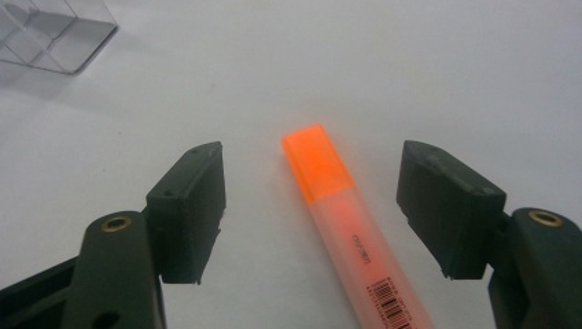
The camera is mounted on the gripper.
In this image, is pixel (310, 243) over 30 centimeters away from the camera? no
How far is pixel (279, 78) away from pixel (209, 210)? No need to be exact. 13 centimeters
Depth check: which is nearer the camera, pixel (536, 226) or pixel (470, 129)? pixel (536, 226)
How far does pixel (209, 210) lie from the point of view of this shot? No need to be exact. 9 centimeters
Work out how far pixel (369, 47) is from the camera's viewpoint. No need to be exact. 21 centimeters
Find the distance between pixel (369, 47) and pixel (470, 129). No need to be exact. 9 centimeters
